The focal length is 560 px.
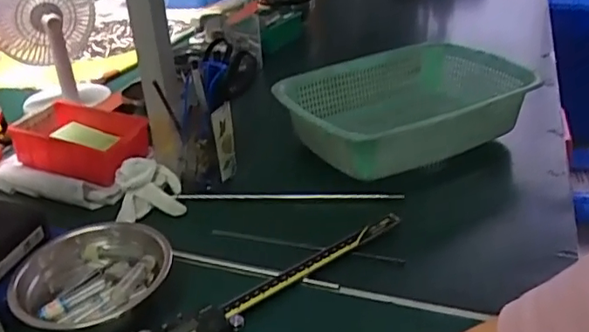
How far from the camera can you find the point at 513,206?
0.604 metres

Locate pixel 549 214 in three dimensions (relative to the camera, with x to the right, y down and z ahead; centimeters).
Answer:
(25.5, 4.9, 56.7)

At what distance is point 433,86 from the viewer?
2.498 feet

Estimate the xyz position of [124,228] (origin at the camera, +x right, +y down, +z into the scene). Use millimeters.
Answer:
(-154, 57, 508)

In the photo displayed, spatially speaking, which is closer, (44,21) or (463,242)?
(463,242)

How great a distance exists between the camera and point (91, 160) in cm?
64.5

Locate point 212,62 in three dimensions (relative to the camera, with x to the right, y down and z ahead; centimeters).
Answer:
(-8.4, -10.6, 57.5)

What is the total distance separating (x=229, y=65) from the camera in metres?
0.589

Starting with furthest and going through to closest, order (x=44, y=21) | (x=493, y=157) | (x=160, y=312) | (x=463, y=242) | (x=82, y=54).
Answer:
(x=82, y=54), (x=44, y=21), (x=493, y=157), (x=463, y=242), (x=160, y=312)

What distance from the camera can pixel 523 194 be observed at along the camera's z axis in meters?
0.615

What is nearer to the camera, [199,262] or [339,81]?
[199,262]

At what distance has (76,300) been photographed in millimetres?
462

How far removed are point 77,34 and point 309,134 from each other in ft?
1.561

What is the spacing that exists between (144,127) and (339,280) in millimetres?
318

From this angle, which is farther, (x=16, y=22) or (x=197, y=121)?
(x=16, y=22)

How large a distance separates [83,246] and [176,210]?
0.124 m

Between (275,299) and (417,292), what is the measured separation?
0.122 meters

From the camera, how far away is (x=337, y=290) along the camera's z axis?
0.489 meters

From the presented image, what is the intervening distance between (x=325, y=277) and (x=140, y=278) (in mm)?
160

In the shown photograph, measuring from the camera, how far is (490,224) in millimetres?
594

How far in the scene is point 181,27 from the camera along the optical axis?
1087 mm

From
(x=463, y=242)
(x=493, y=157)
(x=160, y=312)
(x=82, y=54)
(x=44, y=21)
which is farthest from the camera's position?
(x=82, y=54)

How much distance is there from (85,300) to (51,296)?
0.042 metres
